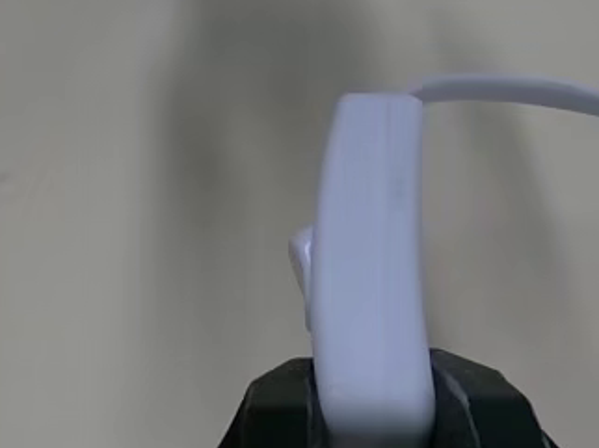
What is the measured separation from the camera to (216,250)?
19.2 cm

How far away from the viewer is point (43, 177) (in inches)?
8.27

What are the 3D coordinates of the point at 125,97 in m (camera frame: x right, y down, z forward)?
(-0.054, -0.039, 0.233)

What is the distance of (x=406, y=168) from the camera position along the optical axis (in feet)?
0.343

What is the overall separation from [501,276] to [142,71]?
5.15 inches

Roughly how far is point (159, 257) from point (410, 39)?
0.389 ft

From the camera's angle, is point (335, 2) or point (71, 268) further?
point (335, 2)

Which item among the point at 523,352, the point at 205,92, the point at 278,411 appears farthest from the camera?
the point at 205,92

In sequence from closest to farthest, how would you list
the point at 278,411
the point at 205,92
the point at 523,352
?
the point at 278,411, the point at 523,352, the point at 205,92

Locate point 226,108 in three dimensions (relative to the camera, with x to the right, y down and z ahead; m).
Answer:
(-0.022, -0.034, 0.229)

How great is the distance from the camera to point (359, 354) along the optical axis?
85 mm

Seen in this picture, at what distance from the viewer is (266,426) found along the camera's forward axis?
2.85 inches

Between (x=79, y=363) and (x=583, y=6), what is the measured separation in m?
0.209

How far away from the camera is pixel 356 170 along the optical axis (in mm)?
105

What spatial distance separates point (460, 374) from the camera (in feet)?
0.271

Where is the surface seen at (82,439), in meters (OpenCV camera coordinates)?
(-0.047, 0.047, 0.155)

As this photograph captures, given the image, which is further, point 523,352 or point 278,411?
point 523,352

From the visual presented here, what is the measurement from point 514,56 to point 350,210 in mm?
168

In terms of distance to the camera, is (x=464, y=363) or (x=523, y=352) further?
(x=523, y=352)

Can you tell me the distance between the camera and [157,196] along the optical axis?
205 millimetres

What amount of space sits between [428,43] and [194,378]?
144mm

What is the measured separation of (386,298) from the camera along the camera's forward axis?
0.090 meters

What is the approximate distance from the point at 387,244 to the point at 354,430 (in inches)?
1.03
